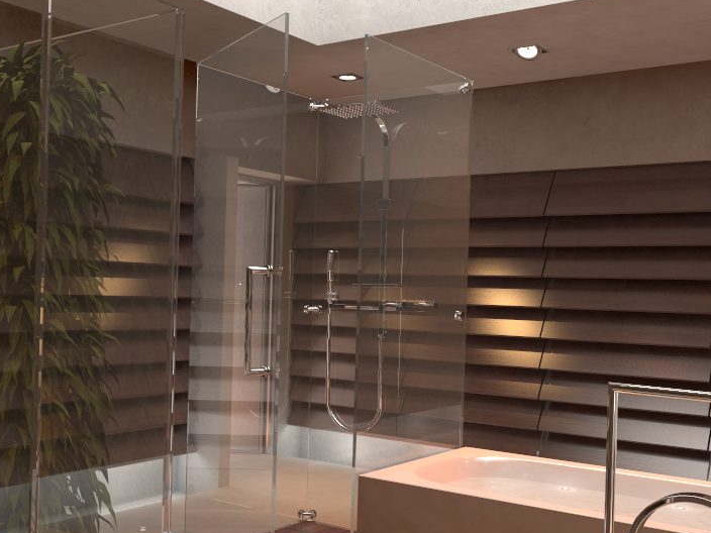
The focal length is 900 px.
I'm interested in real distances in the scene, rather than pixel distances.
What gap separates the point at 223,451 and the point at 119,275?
1928 millimetres

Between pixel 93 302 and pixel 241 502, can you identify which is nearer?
pixel 93 302

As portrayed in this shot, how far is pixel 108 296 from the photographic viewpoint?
1759 millimetres

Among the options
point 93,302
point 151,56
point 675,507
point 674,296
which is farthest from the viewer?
point 674,296

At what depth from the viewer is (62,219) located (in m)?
1.67

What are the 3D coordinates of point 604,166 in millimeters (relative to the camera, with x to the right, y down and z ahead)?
(1488, -600, 5501)

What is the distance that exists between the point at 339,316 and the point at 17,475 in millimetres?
2992

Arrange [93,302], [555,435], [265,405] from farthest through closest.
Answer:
[555,435] → [265,405] → [93,302]

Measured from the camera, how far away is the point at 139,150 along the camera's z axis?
183 cm

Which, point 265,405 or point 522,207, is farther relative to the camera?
point 522,207

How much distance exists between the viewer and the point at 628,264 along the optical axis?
17.6ft

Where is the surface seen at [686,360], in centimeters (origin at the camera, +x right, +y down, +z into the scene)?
(186, 54, 517)

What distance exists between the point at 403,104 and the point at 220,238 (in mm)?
931

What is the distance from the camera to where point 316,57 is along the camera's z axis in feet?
16.4

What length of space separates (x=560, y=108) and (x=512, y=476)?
2.65m

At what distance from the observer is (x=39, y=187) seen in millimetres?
1646

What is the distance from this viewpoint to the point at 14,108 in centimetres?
169

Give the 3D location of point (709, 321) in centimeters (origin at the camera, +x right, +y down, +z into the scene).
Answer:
(197, 31, 513)

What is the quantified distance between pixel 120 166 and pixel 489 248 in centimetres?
434

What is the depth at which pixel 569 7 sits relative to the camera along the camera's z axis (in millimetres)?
4096

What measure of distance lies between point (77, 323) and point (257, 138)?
5.95 ft

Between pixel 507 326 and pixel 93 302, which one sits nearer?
pixel 93 302

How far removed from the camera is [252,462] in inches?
131
